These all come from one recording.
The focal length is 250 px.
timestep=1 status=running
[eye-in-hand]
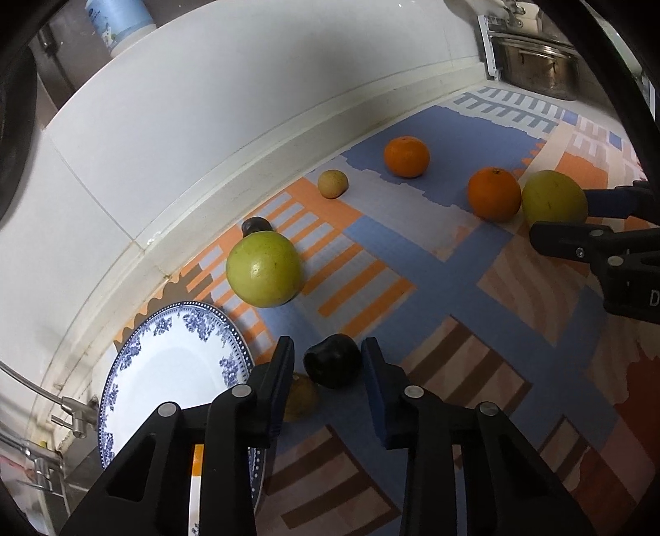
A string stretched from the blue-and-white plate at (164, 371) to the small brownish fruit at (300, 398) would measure 0.136 m.
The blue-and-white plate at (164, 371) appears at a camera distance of 0.168 m.
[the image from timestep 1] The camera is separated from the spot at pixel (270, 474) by 0.104 m.
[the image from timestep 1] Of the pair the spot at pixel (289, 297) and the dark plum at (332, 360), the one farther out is the spot at pixel (289, 297).
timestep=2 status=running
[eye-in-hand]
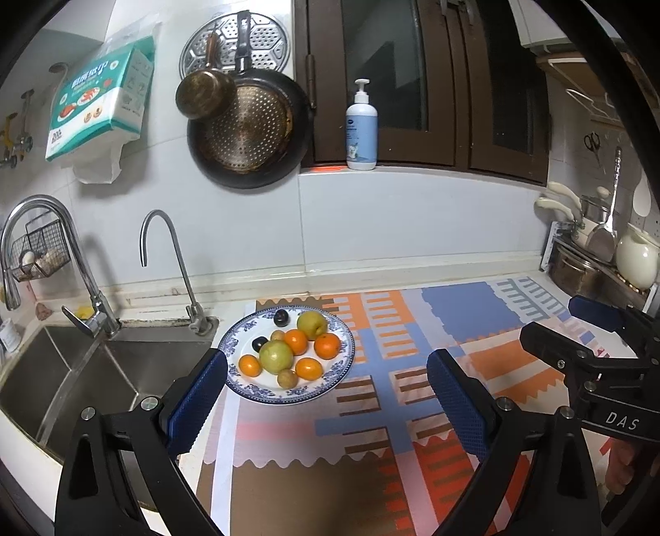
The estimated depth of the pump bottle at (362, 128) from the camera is 0.400 m.
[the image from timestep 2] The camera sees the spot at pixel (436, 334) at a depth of 0.404 m.
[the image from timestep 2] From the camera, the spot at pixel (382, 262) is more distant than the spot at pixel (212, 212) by 0.093 m.
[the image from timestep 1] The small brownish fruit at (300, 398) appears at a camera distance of 0.108 m.
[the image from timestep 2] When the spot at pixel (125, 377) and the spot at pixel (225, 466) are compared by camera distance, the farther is the spot at pixel (125, 377).
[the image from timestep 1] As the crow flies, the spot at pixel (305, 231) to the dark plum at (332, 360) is 0.123 m.
